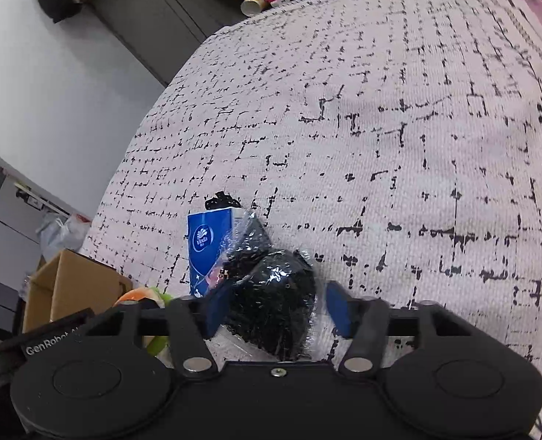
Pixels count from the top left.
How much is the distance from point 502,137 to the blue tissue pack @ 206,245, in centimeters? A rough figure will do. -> Between point 502,137 and the blue tissue pack @ 206,245, the distance is 21 centimeters.
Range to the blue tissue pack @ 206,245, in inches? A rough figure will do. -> From the lens, the blue tissue pack @ 206,245 is about 7 inches away.
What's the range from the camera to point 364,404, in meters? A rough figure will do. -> In camera coordinates, point 364,404 has a depth of 0.04 meters.
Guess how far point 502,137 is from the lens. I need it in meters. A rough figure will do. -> The z-distance from the camera to point 502,137 is 0.12 meters.
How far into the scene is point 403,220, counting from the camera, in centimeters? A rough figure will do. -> The estimated depth of point 403,220 from the camera is 15 centimeters.
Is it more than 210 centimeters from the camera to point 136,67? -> no
